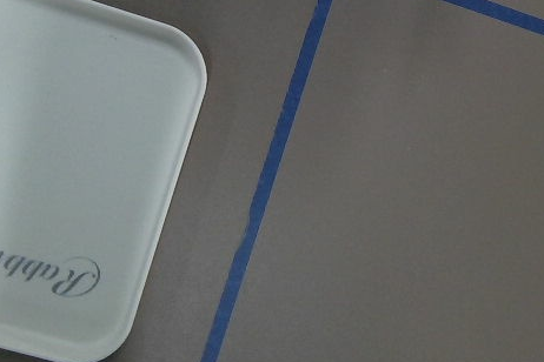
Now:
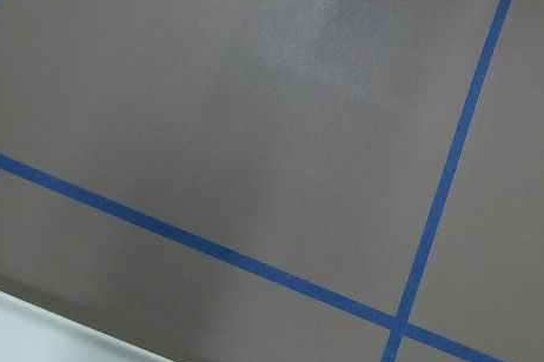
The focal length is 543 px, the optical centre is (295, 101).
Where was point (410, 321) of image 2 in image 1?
out of view
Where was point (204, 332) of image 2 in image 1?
out of view
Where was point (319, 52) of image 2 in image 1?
out of view
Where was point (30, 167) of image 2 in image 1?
out of view
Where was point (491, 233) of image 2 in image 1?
out of view
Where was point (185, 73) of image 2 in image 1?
out of view
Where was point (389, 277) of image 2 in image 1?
out of view
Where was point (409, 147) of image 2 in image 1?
out of view
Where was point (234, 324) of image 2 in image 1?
out of view
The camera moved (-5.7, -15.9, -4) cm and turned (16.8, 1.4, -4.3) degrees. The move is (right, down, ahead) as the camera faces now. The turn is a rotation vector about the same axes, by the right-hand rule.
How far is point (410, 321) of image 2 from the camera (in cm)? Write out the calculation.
In image 1: out of view, so can't triangulate
Depth by eye ≈ 42.1 cm
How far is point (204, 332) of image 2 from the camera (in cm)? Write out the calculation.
In image 1: out of view, so can't triangulate
Depth by eye ≈ 40.0 cm
